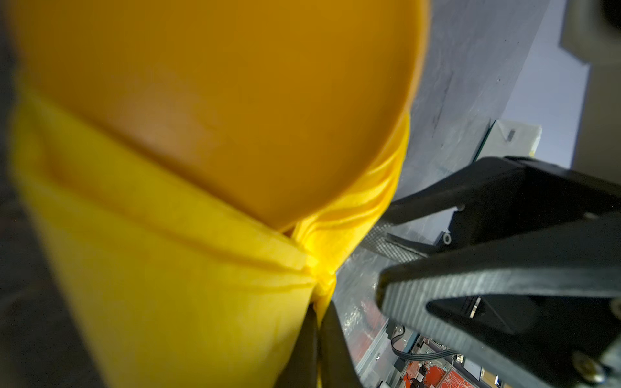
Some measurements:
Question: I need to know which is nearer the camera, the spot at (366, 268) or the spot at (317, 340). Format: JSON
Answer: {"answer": "spot at (317, 340)"}

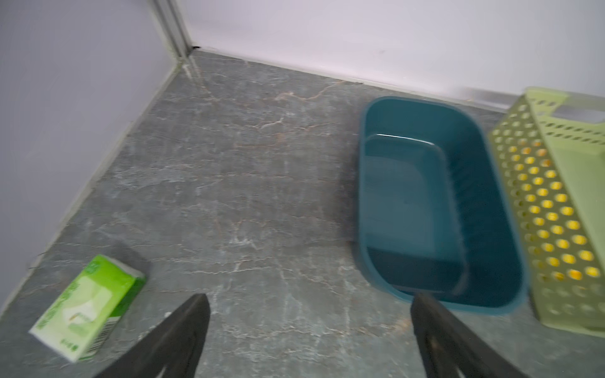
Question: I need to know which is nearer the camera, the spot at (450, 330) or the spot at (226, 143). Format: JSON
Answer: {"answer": "spot at (450, 330)"}

